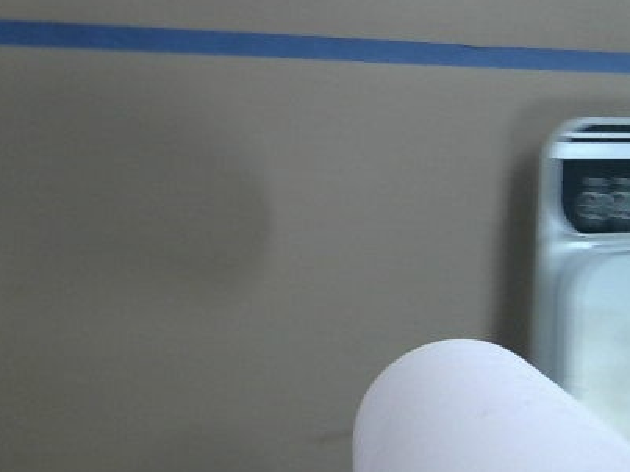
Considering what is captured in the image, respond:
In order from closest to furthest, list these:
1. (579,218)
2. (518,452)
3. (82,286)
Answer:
1. (518,452)
2. (82,286)
3. (579,218)

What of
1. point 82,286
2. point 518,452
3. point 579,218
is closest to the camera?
point 518,452

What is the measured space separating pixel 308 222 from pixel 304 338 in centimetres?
4.9

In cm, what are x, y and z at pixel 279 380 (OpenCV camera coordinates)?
(-1.5, 6.0, 30.8)

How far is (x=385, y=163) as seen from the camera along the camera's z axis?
31.0cm

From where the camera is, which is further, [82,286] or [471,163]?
[471,163]

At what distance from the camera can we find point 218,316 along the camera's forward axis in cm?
30.0

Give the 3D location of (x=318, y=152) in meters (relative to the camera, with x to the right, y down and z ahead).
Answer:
(0.001, -0.035, 0.303)

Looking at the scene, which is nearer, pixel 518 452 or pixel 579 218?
pixel 518 452

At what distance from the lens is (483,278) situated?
32.4 centimetres

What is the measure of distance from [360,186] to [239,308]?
0.236ft

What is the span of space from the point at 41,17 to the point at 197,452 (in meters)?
0.184

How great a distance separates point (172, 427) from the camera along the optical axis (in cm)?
30.0

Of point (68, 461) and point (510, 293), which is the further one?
point (510, 293)

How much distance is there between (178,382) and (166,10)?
15.0 centimetres

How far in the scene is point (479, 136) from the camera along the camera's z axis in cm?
31.8

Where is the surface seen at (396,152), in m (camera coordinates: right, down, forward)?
(0.035, -0.036, 0.310)

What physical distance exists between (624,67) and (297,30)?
154mm

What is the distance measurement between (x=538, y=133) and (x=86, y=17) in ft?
0.652

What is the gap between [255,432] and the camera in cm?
30.8

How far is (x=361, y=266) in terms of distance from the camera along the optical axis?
0.311 metres

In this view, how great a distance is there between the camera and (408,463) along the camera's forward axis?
15.5 centimetres

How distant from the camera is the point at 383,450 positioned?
167 millimetres
